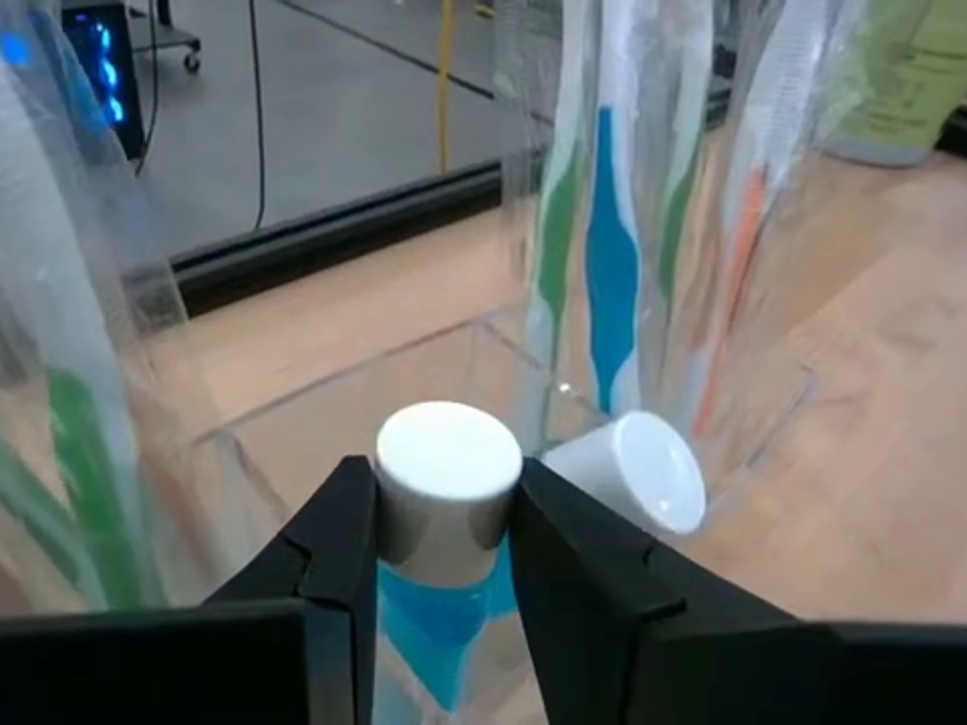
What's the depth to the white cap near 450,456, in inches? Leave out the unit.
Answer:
3.8
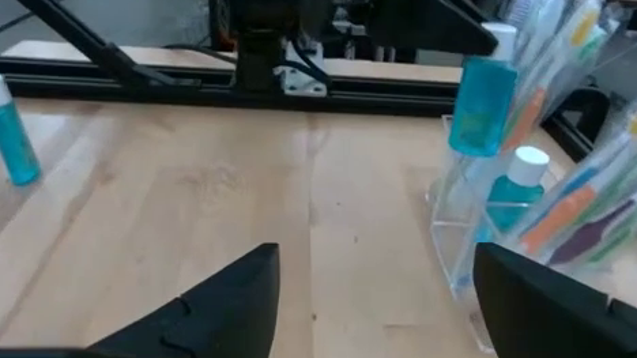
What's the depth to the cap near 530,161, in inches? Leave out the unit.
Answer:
11.6
